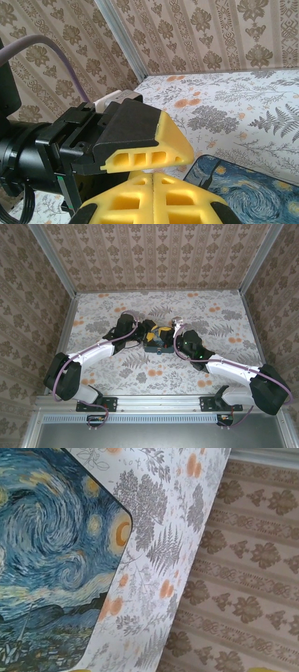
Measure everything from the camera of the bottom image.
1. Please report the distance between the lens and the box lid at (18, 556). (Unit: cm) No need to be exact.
14 centimetres
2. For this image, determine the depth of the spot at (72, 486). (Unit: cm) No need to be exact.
16 centimetres
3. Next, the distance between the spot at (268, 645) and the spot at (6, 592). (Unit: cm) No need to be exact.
63 centimetres
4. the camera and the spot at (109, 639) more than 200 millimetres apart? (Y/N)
Y
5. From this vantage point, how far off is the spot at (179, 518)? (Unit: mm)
529 millimetres
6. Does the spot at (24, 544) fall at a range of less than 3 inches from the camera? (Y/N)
N
